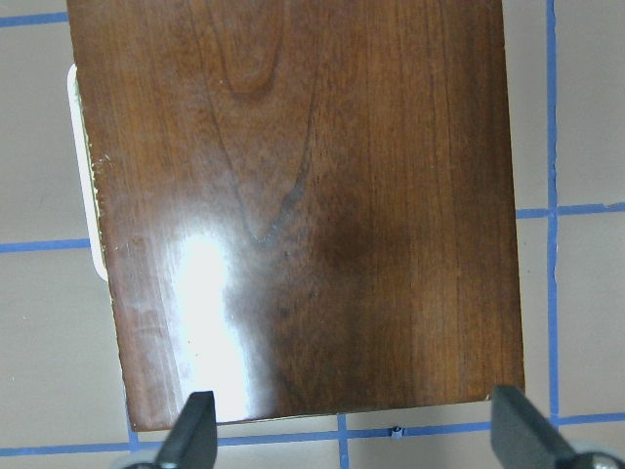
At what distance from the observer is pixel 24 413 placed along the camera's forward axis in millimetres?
525

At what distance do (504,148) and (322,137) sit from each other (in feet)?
0.34

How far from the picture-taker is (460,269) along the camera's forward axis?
26.4cm

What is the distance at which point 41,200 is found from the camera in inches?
19.72

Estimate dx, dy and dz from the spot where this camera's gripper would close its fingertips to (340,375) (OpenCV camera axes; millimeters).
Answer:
(2, 27, 112)

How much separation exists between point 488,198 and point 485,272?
0.140 feet

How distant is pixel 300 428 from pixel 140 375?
29.0 cm

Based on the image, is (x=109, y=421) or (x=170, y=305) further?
(x=109, y=421)

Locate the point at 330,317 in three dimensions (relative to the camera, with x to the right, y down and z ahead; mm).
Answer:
(8, 49, 268)

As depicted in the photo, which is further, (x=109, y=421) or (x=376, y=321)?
(x=109, y=421)

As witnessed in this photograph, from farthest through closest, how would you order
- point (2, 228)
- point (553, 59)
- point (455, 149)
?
1. point (2, 228)
2. point (553, 59)
3. point (455, 149)

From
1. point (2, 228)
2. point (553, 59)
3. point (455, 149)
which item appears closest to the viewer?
point (455, 149)

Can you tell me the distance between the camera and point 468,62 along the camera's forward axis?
253 millimetres

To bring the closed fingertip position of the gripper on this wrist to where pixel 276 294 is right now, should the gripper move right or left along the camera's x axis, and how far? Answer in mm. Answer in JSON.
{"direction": "left", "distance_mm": 36}

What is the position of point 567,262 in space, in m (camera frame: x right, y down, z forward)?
(0.275, 0.031, 0.493)

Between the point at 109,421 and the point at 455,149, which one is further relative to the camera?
the point at 109,421

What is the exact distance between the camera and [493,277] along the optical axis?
0.26 m

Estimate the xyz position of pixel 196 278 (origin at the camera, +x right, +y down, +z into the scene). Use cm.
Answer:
(-7.2, 2.7, 26.9)

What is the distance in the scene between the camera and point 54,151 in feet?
1.62

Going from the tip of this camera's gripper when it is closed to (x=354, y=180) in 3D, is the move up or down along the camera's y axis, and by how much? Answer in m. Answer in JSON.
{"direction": "up", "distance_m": 0.089}

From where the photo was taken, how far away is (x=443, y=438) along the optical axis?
1.694ft

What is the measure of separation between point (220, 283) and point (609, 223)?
437mm

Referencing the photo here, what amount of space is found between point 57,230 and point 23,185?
0.06m

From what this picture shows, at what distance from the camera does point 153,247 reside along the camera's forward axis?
0.882ft

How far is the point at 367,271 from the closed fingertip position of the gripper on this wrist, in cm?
11.2

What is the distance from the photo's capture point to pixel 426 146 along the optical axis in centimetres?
25.8

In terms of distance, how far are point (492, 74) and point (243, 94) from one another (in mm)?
141
